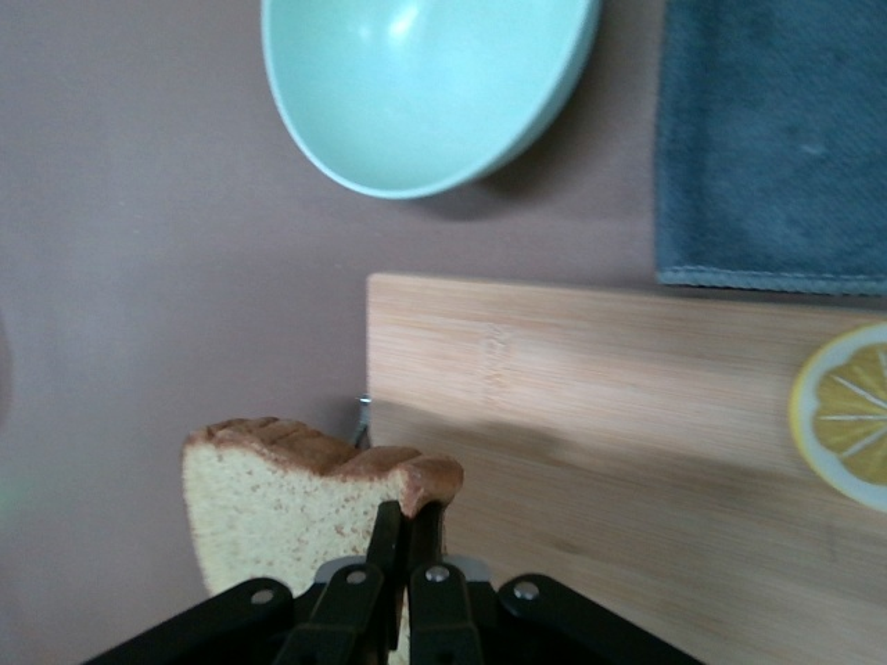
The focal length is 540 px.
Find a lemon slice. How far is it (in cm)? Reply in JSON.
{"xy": [839, 394], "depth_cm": 16.2}
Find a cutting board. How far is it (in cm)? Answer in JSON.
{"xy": [614, 426], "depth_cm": 20.3}
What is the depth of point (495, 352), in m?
0.226
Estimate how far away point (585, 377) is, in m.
0.207
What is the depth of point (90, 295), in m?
0.427
